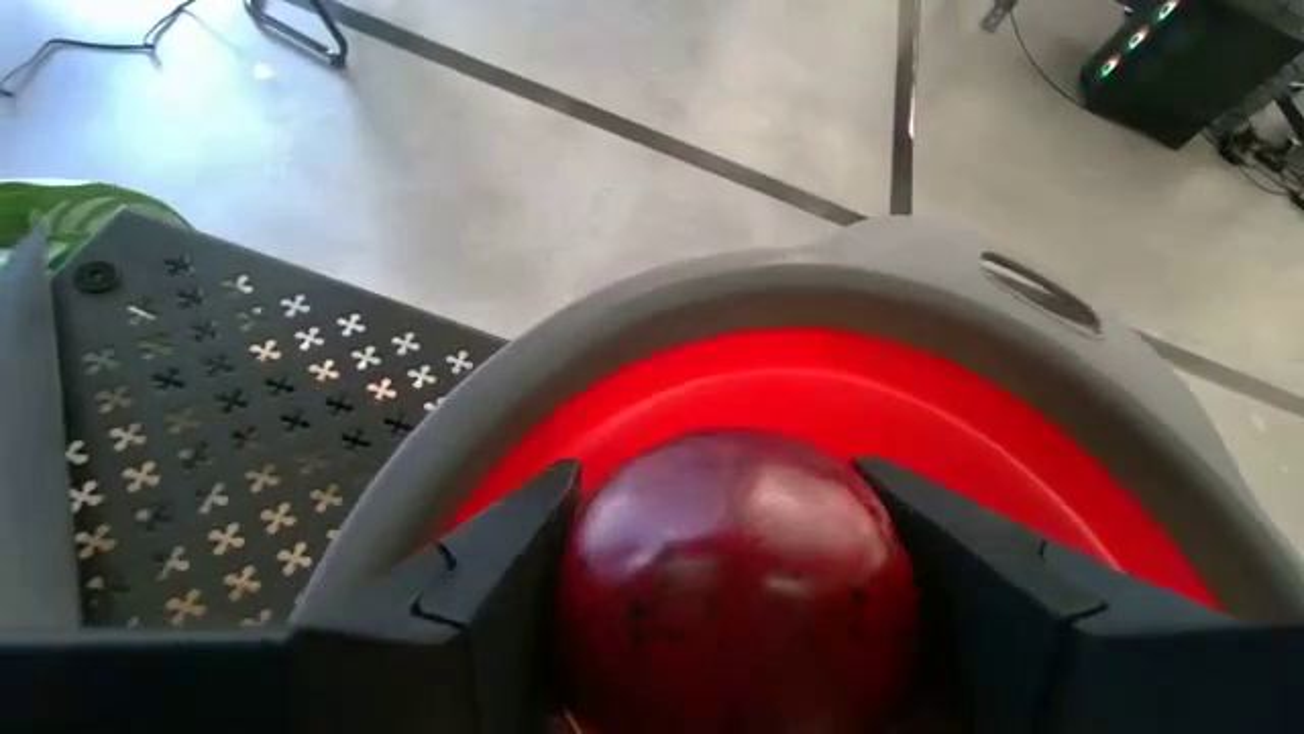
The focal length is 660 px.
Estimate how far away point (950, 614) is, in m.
0.076
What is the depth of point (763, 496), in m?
0.080
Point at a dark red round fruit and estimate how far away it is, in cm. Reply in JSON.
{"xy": [740, 598], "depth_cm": 7.3}
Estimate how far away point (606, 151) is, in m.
1.711
